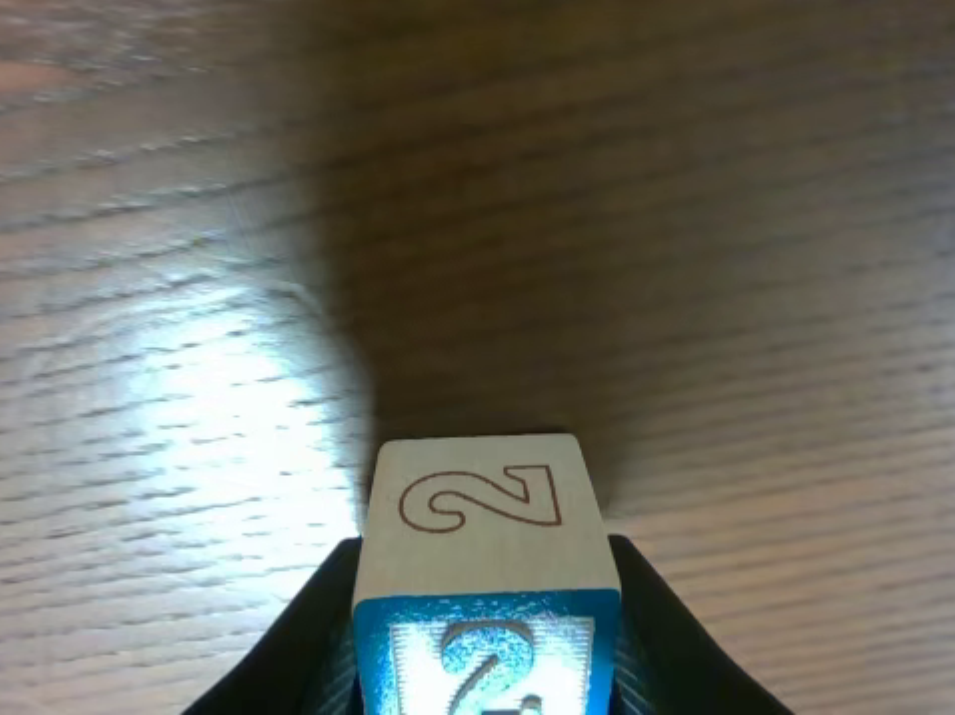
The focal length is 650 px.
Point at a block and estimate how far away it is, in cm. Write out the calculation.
Position in the image: (488, 576)
Opposite edges: (358, 575), (616, 575)
Size in the image = 616 - 358 = 258 px
Physical size: about 2.9 cm
Depth = focal length * physical size / size in the image = 650 * 2.9 / 258 = 7.3 cm
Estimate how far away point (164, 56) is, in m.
0.073
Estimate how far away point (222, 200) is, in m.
0.080
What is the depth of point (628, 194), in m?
0.083
